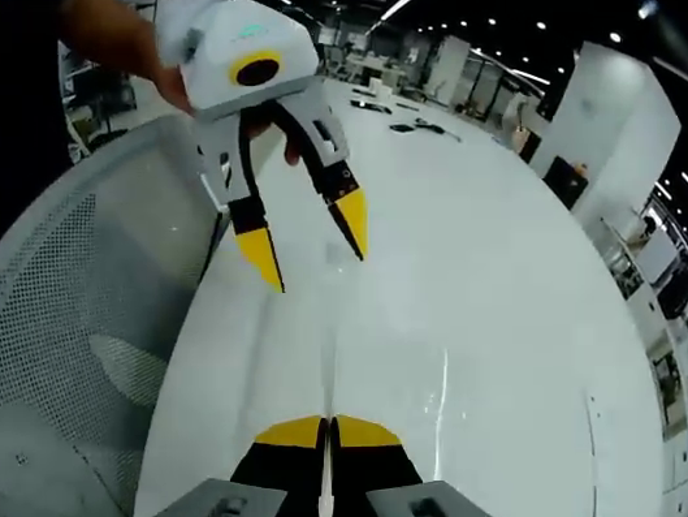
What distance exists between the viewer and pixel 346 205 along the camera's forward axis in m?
0.185

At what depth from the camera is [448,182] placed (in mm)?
613

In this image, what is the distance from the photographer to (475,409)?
0.786 ft

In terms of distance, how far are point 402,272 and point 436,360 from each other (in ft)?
0.401

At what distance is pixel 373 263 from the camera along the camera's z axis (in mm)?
349

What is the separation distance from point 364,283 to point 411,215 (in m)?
0.192

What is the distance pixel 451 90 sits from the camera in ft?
16.045

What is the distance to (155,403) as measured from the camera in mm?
177

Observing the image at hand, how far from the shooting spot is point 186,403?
17.8cm

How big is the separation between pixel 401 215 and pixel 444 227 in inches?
3.33

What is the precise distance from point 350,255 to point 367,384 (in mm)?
164

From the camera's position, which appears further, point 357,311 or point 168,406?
point 357,311

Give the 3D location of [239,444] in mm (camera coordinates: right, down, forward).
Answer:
(-80, 145, 169)

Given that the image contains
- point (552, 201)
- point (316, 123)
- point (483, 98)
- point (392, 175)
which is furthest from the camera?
point (483, 98)

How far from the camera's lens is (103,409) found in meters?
0.124

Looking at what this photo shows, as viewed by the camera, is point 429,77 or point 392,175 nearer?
point 392,175

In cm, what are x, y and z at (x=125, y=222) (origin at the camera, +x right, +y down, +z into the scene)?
(-21.0, -4.2, 20.5)
